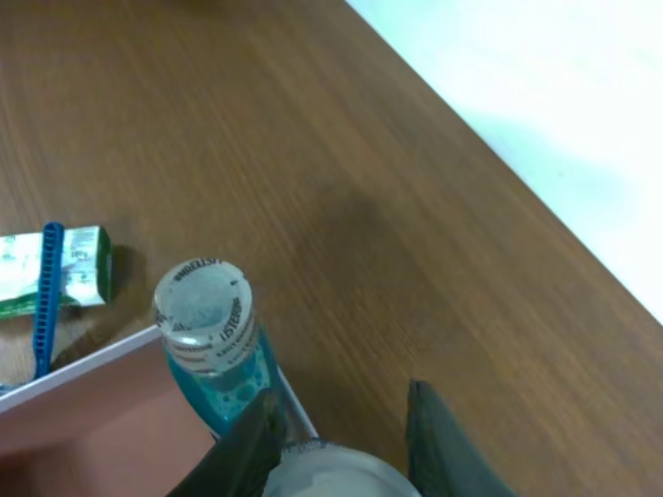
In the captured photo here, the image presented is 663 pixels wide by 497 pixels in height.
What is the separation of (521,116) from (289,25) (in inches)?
11.59

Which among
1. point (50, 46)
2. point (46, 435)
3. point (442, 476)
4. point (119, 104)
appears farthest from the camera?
point (50, 46)

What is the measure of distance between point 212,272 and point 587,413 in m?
0.303

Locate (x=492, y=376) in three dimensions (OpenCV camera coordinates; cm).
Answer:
(11.7, 9.3, 32.7)

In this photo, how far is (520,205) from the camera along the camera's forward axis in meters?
0.420

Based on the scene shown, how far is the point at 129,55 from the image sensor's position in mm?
472

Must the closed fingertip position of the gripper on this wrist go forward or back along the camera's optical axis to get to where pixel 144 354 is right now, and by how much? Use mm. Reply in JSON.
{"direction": "forward", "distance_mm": 142}

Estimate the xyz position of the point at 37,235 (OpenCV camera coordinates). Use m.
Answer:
(-0.208, -0.009, 0.313)

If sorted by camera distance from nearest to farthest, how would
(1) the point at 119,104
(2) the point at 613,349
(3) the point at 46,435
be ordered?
(3) the point at 46,435 < (2) the point at 613,349 < (1) the point at 119,104

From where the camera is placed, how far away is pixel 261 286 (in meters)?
0.344

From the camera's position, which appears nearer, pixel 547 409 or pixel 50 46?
pixel 547 409

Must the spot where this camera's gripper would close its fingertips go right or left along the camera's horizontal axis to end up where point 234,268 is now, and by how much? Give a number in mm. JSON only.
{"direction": "left", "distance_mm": 32}

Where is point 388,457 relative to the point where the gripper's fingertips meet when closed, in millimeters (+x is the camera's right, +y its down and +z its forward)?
(38, 101, 194)

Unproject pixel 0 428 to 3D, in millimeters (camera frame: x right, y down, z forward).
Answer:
(-162, 88, 216)

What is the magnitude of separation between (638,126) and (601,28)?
7.6 cm

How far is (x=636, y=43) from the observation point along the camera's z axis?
0.305m

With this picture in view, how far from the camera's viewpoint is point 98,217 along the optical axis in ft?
1.183

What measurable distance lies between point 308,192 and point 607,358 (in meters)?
0.274

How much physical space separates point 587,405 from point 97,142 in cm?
45.6

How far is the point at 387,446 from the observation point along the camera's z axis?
0.293 meters

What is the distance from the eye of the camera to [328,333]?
330 mm

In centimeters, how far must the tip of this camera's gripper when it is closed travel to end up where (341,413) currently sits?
22.0

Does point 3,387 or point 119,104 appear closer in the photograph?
point 3,387

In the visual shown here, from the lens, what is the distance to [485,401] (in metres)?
0.316

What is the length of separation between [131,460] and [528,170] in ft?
1.332

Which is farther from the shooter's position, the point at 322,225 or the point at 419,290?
the point at 322,225

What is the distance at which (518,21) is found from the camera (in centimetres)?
37.6
